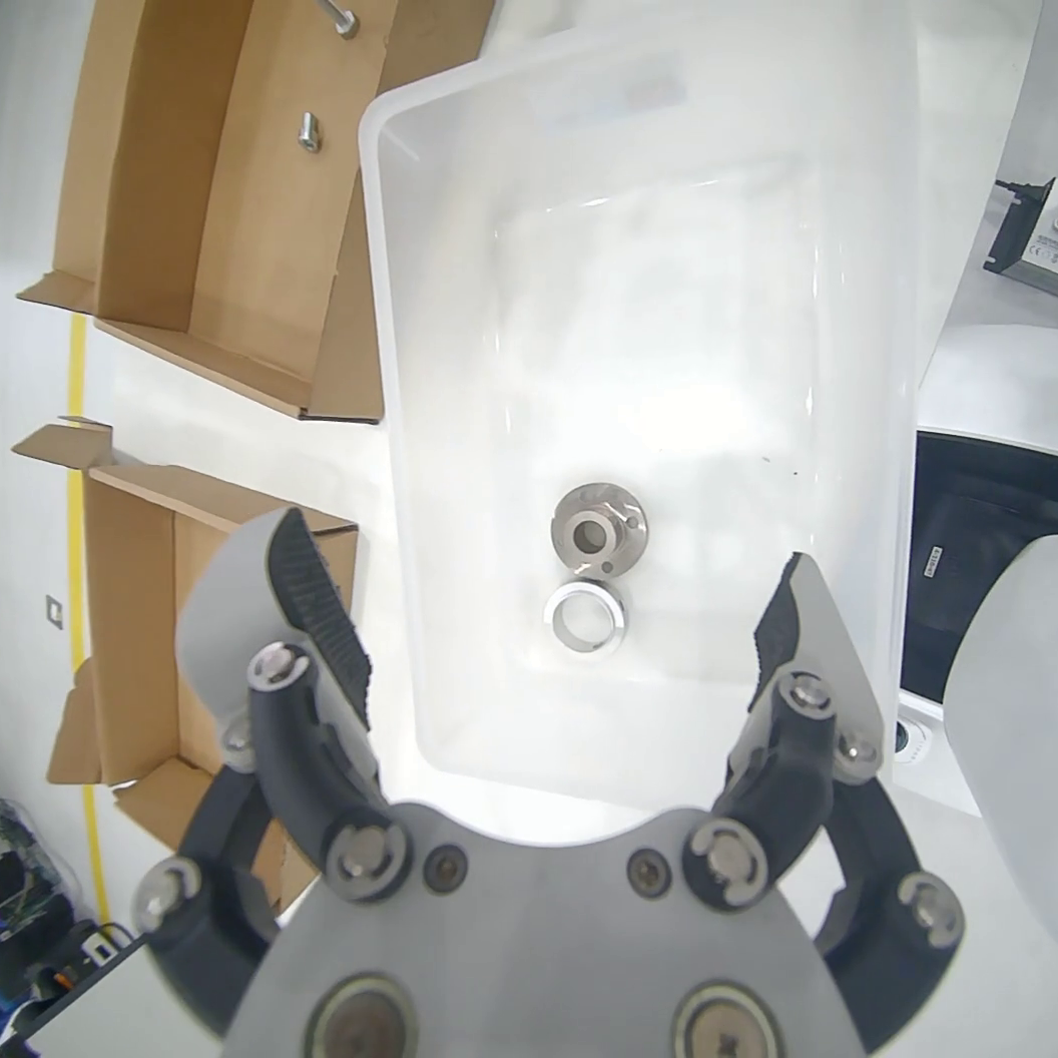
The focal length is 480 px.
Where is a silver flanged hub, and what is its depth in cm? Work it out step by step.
Location: (599, 523)
Endpoints: (551, 531), (646, 531)
Size in pixels = 646 - 551 = 95 px
Actual size: about 5.3 cm
Depth = focal length * actual size / size in pixels = 480 * 5.3 / 95 = 26.8 cm
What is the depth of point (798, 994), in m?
0.046
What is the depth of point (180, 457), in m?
0.400
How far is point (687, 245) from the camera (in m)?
0.240
